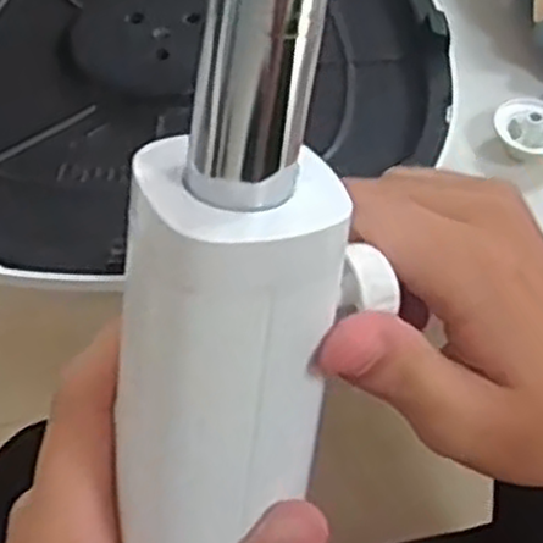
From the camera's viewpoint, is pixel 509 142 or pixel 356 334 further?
pixel 509 142

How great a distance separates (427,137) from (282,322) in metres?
0.384

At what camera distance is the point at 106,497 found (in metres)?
0.258

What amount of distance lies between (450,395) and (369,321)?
0.037m

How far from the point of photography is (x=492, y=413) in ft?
0.818

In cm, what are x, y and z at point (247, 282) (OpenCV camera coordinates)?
(-0.5, 0.2, 20.2)

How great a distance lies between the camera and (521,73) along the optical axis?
65.4 cm

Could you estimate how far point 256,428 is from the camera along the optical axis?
226mm

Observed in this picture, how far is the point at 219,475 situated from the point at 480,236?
0.297 ft

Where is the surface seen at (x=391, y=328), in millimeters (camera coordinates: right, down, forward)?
(29, 14, 228)

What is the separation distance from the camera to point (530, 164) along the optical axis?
0.596 metres

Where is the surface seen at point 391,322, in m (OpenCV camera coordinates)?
(0.029, 0.012, 0.229)

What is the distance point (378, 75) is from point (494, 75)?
0.088 m

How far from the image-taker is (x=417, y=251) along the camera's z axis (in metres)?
0.242

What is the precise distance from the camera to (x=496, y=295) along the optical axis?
0.804 feet

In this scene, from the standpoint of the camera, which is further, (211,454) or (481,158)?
(481,158)

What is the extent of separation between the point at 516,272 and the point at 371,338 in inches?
2.05

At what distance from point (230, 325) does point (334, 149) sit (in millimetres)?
409

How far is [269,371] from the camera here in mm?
218

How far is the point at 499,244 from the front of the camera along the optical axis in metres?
0.248
